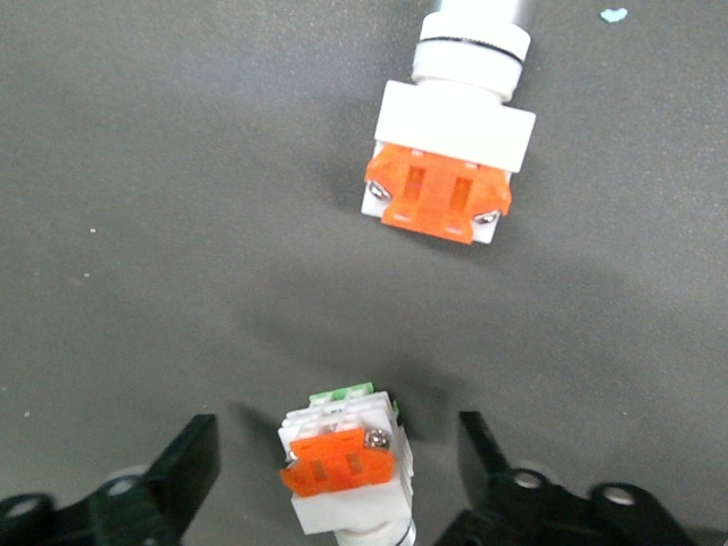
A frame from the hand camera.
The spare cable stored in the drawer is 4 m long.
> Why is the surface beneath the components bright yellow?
It is not yellow; it is grey.
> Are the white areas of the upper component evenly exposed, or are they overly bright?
They are overly bright, with some of their detail washed out.
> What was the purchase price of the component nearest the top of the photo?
The photo does not show what the component cost.
> What distance separates the surface at (142,90) from the camera in centimetres?
13.9 centimetres
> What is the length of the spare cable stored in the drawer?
4 m, as stated.
> What depth would a depth sensor at the camera report for the surface at (573,23) in centimetres?
12.2 centimetres
> What is the distance between the camera and the surface at (124,345) in centimetres?
16.4 centimetres
> How far is the white button @ (344,469) from where the picture was taken in centimetres?
13.5 centimetres
